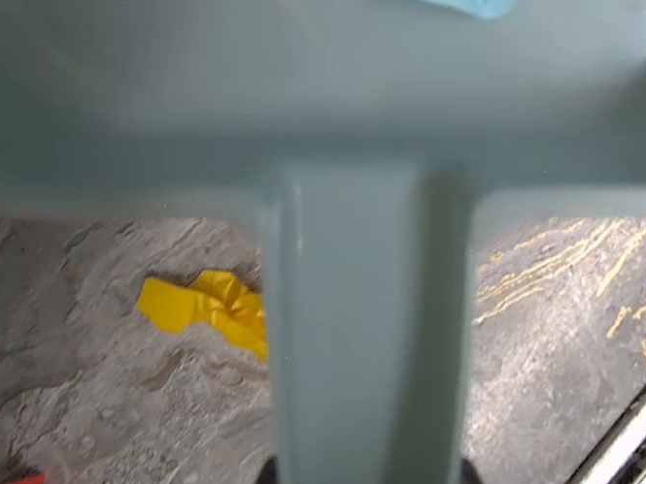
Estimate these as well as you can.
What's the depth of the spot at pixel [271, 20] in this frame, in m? about 0.070 metres
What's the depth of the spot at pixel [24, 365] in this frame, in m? about 0.336 metres
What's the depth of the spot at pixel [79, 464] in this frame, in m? about 0.343 metres
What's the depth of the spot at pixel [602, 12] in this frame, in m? about 0.063 metres
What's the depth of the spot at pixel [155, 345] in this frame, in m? about 0.320 metres
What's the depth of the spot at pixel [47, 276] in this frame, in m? about 0.323 metres
